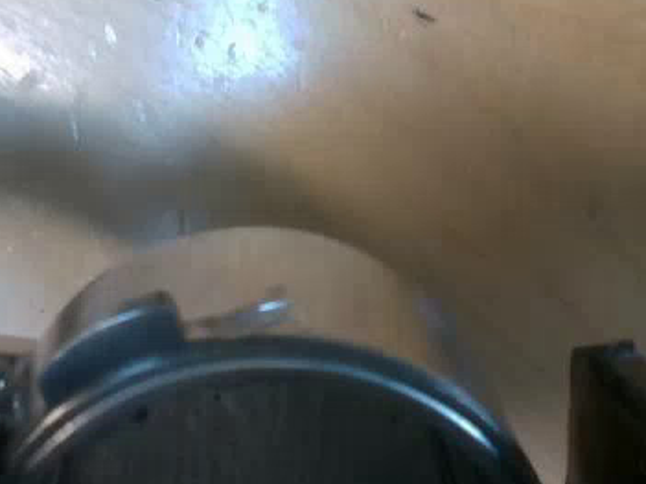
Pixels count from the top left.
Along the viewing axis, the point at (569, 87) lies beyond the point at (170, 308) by 4 inches.
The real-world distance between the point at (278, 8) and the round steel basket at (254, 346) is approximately 4 inches.
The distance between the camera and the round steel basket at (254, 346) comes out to 4 inches.
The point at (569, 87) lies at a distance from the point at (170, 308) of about 4 inches.
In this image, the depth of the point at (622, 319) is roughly 8 inches.
